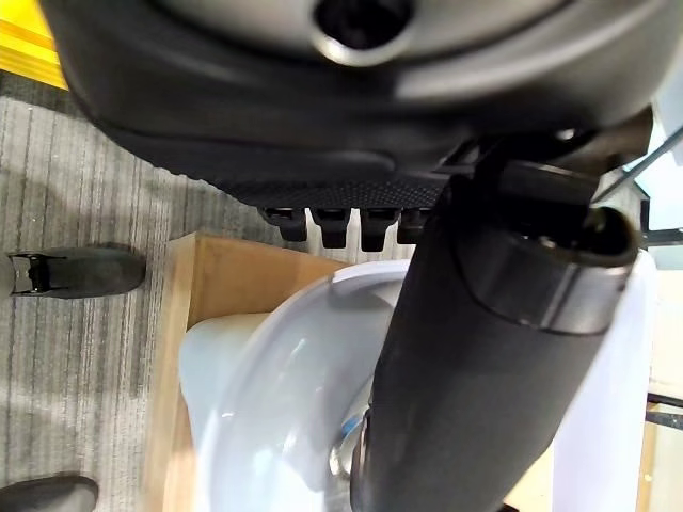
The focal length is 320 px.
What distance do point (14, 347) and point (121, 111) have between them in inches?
21.17

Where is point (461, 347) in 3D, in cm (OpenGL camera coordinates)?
(2.2, -1.7, -7.1)

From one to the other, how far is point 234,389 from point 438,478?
0.248 feet

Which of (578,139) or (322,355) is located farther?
(322,355)

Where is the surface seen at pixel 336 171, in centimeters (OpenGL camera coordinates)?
(-0.4, 1.9, -6.3)

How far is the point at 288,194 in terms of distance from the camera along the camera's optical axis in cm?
9.4

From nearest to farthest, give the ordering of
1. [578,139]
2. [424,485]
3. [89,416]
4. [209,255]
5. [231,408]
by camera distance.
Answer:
[578,139], [424,485], [231,408], [209,255], [89,416]

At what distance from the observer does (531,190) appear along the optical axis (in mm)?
63

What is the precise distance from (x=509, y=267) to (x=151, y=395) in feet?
1.887

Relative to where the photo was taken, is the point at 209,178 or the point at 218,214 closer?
the point at 209,178

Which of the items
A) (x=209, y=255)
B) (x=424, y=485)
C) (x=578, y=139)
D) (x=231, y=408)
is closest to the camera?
(x=578, y=139)

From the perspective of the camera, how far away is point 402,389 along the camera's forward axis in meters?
0.085

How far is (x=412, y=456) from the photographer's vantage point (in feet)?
0.287

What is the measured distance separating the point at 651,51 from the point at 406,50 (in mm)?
32

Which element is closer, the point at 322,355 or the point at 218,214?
the point at 322,355

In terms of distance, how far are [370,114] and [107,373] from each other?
1.858ft

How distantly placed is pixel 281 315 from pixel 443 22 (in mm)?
109

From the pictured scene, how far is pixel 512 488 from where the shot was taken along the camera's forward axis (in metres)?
0.088

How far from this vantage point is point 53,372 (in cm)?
42.3

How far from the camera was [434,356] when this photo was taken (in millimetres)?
75

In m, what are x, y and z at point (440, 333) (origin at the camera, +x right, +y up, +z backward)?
(0.018, -0.014, -0.073)

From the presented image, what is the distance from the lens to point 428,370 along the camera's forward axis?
0.254ft

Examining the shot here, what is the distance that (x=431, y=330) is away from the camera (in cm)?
7.5
